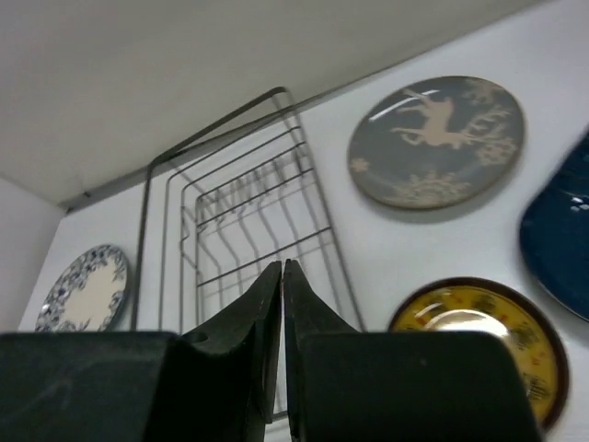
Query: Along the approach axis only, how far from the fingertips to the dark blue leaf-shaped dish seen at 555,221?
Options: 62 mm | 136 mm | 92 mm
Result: 136 mm
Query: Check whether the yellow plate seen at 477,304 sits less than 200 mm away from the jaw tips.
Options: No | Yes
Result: No
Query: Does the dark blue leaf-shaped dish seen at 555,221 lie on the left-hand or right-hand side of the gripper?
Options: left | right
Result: right
